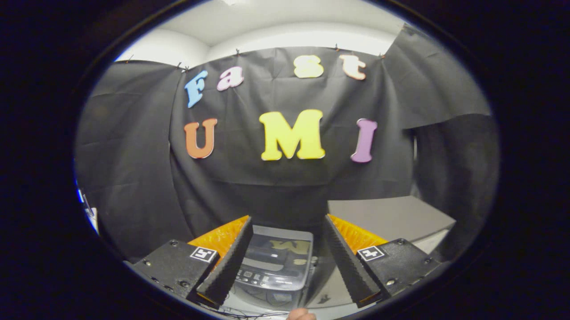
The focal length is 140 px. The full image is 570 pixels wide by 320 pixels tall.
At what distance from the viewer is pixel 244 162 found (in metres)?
0.843

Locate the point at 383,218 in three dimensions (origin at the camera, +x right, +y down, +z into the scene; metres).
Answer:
(0.266, 0.184, 0.309)

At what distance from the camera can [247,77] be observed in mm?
817

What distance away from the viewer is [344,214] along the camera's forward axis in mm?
379

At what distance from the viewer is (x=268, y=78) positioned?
31.29 inches

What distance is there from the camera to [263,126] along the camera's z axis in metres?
0.811

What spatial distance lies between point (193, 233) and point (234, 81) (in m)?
1.508

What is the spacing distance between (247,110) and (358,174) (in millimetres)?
812

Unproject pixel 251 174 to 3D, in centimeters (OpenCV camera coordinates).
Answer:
(-22.9, 9.1, 85.1)

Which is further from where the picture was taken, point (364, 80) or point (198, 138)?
point (198, 138)

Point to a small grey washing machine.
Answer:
[276, 266]

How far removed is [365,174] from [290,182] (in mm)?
459

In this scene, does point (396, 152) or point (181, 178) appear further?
point (181, 178)

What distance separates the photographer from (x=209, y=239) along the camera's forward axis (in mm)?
85

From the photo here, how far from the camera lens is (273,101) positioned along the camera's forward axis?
79.4 centimetres

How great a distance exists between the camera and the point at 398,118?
67.5cm

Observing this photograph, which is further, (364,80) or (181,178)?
(181,178)

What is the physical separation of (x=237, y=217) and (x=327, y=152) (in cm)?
79.3
